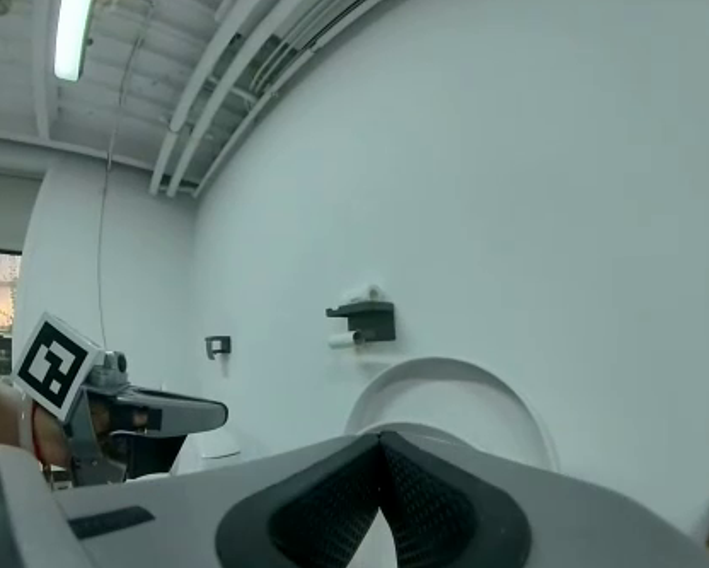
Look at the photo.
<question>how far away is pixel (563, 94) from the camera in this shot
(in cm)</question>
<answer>about 40.4 cm</answer>
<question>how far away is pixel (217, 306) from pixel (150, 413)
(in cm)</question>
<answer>about 158.1 cm</answer>
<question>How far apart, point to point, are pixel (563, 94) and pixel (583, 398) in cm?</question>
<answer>about 64.4 cm</answer>
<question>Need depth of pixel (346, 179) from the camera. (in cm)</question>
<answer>about 86.1 cm</answer>
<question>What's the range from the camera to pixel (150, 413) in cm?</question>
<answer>about 16.9 cm</answer>
